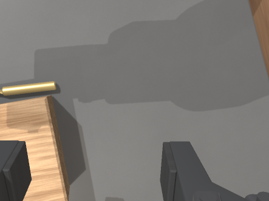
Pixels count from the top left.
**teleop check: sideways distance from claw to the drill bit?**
Left 2.3 inches.

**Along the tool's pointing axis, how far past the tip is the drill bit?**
Roughly 2.7 inches.

